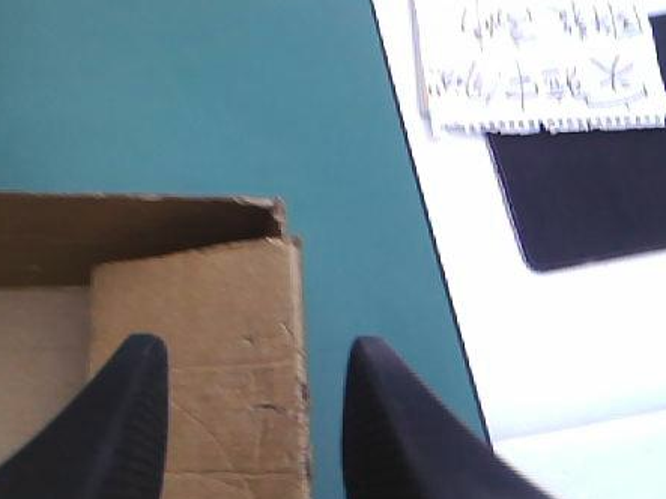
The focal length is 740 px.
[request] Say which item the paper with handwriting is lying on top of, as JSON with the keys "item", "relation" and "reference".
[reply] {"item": "paper with handwriting", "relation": "on", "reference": "black flat object"}
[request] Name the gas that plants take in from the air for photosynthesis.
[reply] carbon dioxide
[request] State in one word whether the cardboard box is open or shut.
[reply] open
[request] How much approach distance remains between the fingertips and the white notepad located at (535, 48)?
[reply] About 36.6cm
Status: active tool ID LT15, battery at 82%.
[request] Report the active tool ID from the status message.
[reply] LT15
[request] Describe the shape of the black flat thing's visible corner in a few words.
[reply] slightly rounded corner
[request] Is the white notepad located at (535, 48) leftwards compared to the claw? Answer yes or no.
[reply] No
